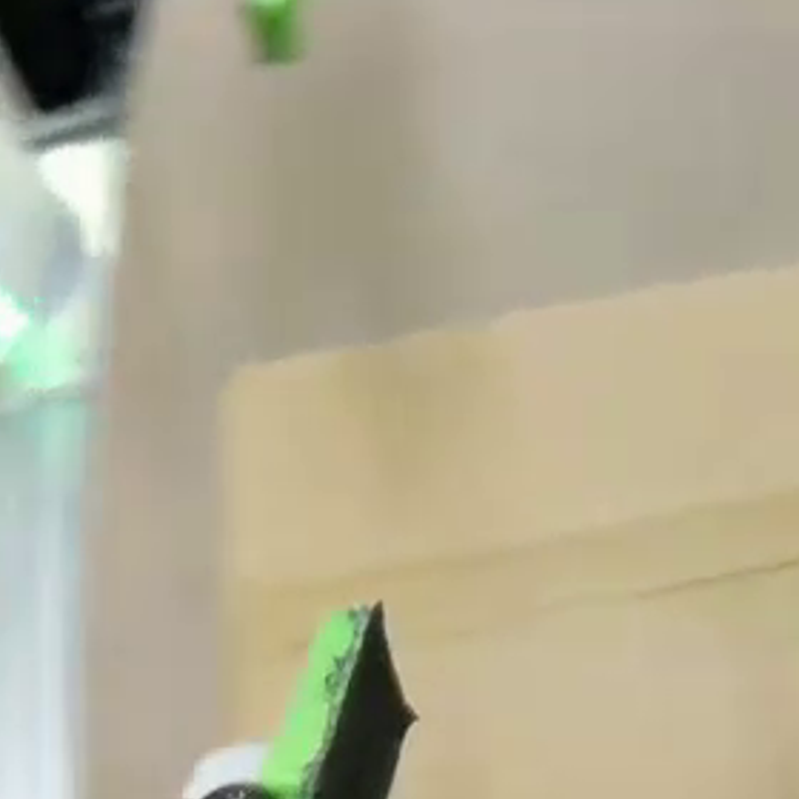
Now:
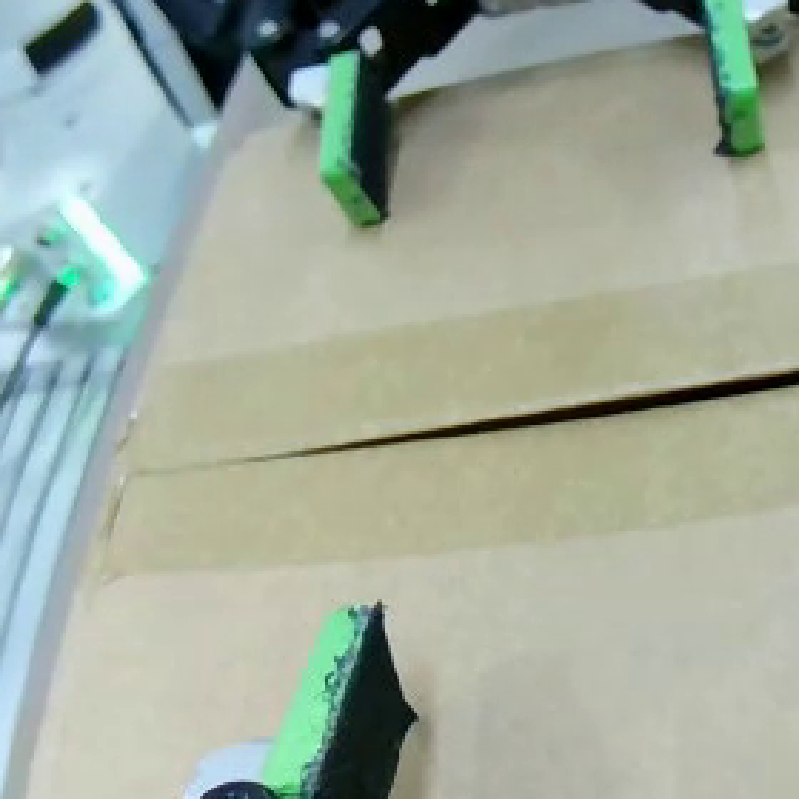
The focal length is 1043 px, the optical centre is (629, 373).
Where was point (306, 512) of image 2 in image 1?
hidden
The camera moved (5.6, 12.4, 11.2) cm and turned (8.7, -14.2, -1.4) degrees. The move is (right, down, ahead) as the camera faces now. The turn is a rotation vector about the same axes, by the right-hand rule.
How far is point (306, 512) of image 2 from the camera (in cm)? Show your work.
Match in image 1: hidden, so can't triangulate
Depth by eye ≈ 18.7 cm
